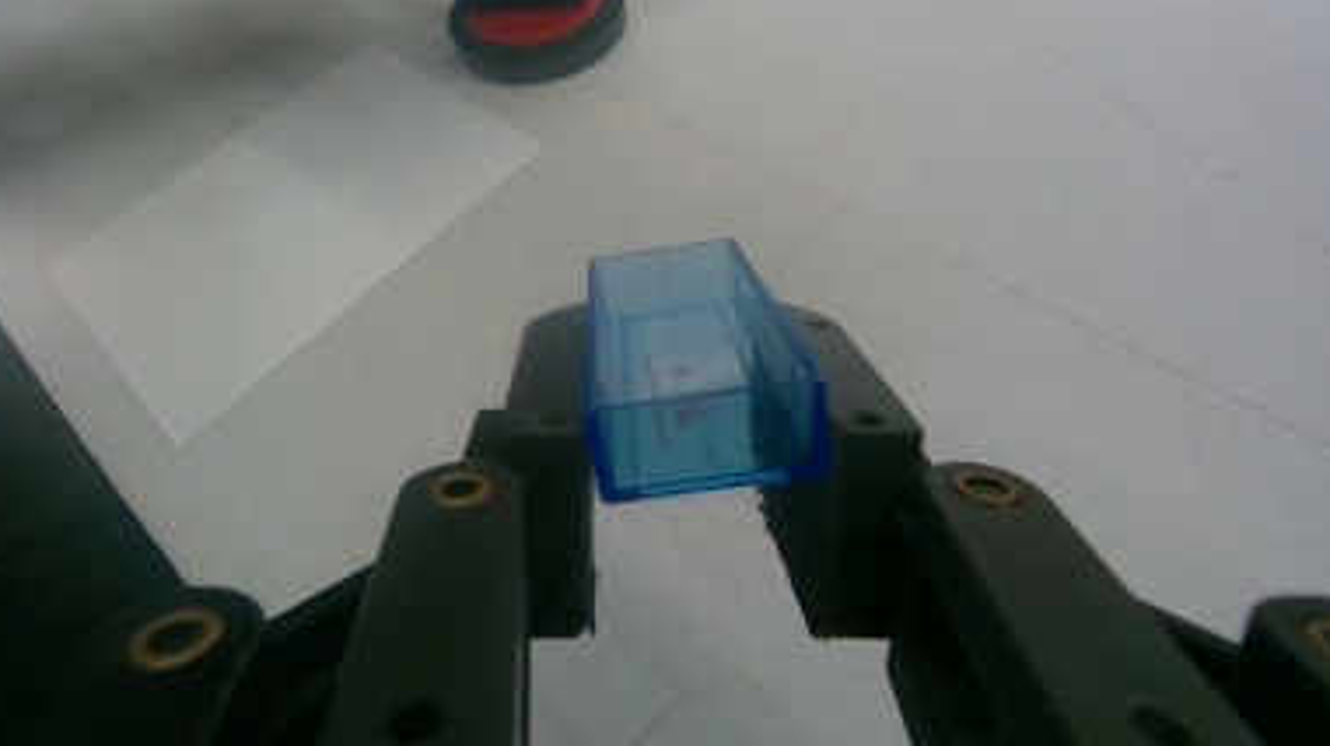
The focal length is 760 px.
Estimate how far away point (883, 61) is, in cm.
26.2
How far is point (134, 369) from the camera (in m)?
0.235
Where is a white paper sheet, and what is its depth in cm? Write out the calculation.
Position in the image: (246, 253)
Endpoints: (114, 356), (447, 89)
Size in pixels = sqrt((447 - 114)^2 + (356 - 89)^2) = 427 px
Real size: about 14.6 cm
Depth = focal length * real size / size in pixels = 760 * 14.6 / 427 = 26.0 cm
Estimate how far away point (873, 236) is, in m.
0.222
